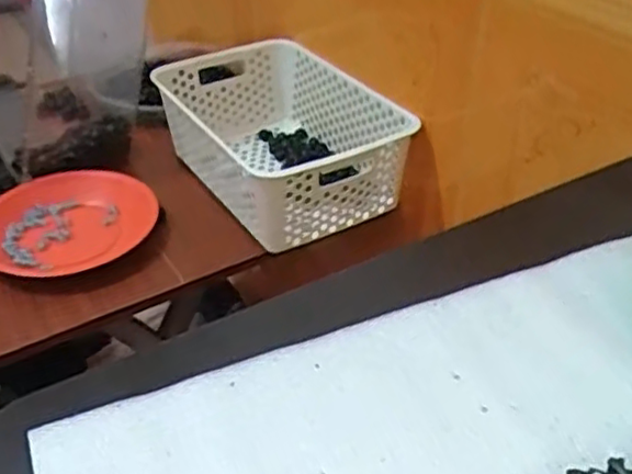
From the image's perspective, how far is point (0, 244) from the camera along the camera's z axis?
0.793 m

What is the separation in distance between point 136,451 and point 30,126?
2.990 feet

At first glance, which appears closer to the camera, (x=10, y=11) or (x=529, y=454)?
(x=529, y=454)

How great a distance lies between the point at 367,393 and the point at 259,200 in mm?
445

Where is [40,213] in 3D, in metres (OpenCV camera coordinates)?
(-0.330, -0.028, 0.858)

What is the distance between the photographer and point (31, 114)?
110.2cm

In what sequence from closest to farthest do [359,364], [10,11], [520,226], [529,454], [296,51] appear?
[529,454]
[359,364]
[520,226]
[296,51]
[10,11]

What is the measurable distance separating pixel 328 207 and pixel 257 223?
80 millimetres

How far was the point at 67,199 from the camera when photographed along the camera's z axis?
34.81 inches

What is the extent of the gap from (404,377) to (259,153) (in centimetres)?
68.1

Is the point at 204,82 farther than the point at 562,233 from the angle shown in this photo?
Yes

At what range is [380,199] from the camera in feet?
2.753

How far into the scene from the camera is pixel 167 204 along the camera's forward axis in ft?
2.835

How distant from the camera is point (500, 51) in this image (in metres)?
0.675

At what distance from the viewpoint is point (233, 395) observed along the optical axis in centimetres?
34.9

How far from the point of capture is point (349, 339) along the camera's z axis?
1.236ft

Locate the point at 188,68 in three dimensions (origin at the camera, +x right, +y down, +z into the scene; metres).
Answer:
(-0.174, -0.229, 0.981)

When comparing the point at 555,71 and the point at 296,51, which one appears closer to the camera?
the point at 555,71

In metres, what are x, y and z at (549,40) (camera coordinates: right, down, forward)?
(0.203, -0.171, 0.634)

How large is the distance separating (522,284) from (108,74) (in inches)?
38.51

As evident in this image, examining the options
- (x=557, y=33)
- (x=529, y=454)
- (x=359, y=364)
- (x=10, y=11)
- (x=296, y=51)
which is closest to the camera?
(x=529, y=454)

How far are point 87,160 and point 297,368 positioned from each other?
68.4cm

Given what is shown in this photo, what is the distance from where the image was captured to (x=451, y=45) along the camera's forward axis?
71.3 cm
